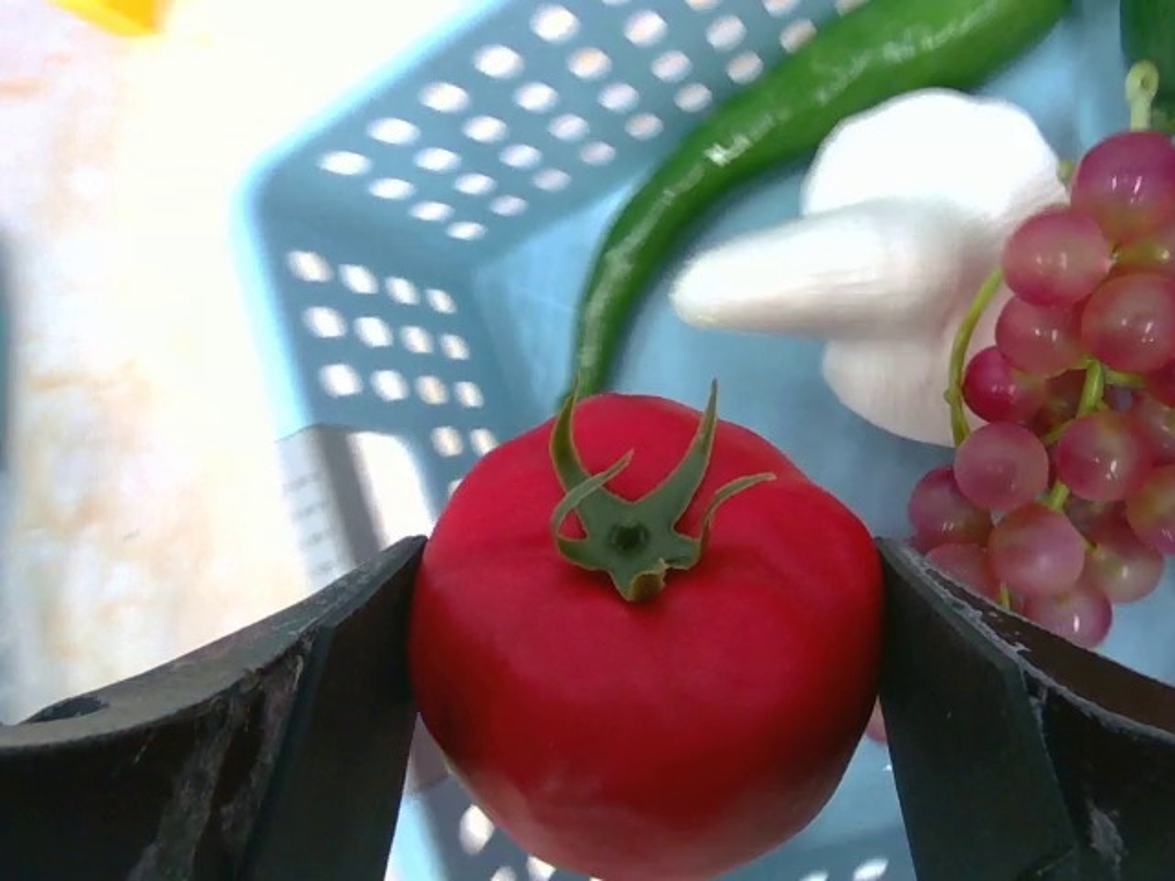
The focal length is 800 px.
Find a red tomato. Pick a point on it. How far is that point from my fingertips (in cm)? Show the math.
Where the fingertips would meet: pixel (654, 555), depth ≈ 14.9 cm
Red tomato: pixel (645, 720), depth ≈ 10.1 cm
Ahead = object depth − fingertip depth = 10.1 − 14.9 = -4.8 cm
Right of the fingertips ≈ 0.0 cm
Down from the fingertips ≈ 1.4 cm
Distance = √(ahead² + right² + down²) = √((-4.8)² + 0.0² + 1.4²) = 5.0 cm
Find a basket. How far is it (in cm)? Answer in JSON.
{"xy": [425, 211], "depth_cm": 21.5}
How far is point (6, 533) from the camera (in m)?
0.329
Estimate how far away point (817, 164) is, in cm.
19.6
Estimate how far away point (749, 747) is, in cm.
10.3
